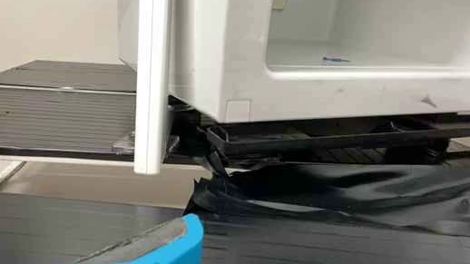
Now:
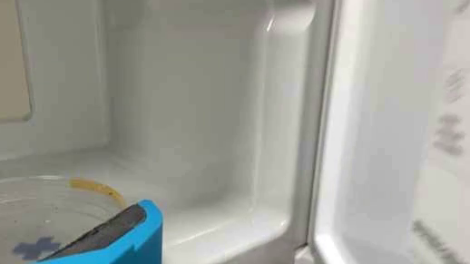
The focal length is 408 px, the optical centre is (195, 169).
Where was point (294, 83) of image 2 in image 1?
out of view
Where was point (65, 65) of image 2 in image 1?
out of view
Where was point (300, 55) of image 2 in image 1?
out of view
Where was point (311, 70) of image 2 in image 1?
out of view
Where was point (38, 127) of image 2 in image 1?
[285, 19]
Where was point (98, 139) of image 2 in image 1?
[321, 36]
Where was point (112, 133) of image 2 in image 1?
[332, 33]
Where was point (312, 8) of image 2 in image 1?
out of view
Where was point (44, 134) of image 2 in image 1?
[287, 25]
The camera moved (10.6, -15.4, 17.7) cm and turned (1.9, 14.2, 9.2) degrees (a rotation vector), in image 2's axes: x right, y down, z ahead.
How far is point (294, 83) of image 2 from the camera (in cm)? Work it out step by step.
Match in image 1: out of view, so can't triangulate
Depth by eye ≈ 25.6 cm
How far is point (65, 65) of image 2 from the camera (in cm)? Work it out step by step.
Match in image 1: out of view, so can't triangulate
Depth by eye ≈ 41.0 cm
